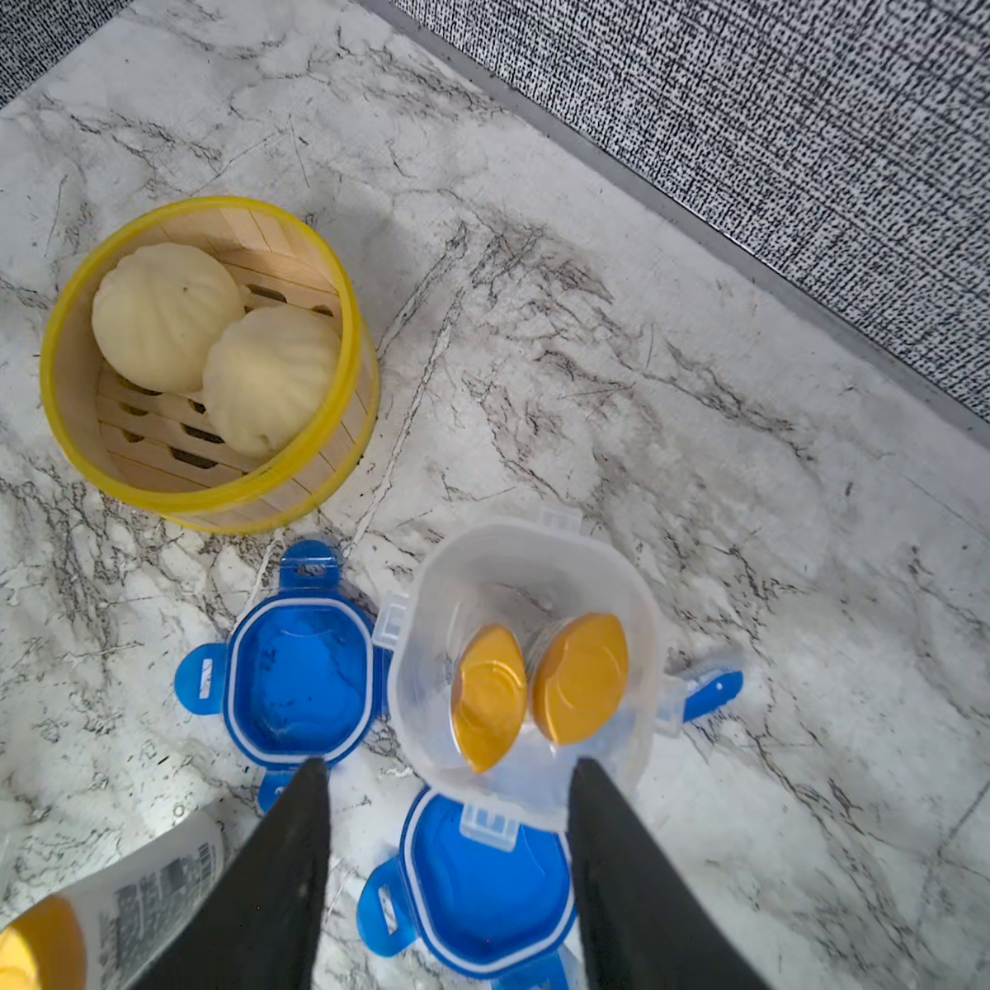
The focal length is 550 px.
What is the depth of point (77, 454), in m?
0.267
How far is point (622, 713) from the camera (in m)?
0.170
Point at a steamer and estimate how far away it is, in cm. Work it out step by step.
Position in the image: (229, 502)
Endpoints: (157, 513), (276, 207)
Apparent size = √((276 - 157)² + (513 - 207)²) = 328 px
Real size ≈ 16.1 cm
Depth = focal length × real size / apparent size = 550 × 16.1 / 328 = 27.0 cm
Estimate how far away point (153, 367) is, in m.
0.282
